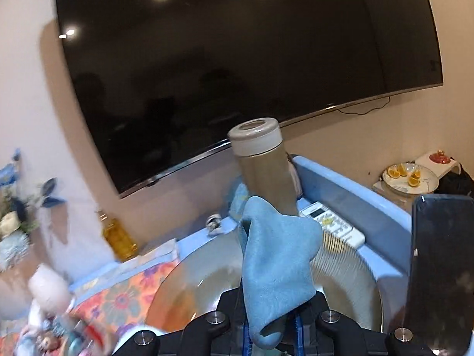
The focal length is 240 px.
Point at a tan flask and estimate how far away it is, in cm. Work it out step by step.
Position in the image: (262, 172)
Edges: (242, 177), (289, 162)
Apparent span = √((289 − 242)² + (177 − 162)²) = 49 px
True span ≈ 7.0 cm
Distance from the camera = focal length × true span / apparent span = 240 × 7.0 / 49 = 34.3 cm
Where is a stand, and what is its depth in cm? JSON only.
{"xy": [443, 276], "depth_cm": 17.1}
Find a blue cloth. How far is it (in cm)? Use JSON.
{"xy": [277, 265], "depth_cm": 8.6}
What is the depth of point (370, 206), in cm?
31.8
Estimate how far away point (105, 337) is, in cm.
25.1
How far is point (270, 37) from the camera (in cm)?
33.0
